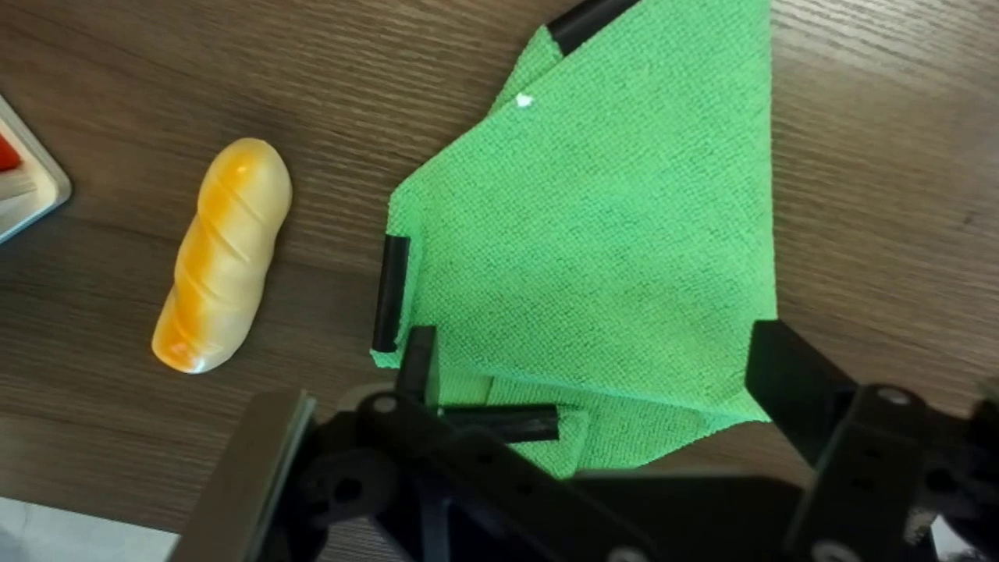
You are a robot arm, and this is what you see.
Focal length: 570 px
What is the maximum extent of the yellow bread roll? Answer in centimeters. 10.3
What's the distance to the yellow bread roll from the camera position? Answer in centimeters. 21.7
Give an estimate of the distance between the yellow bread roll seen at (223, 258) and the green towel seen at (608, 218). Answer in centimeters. 14.8
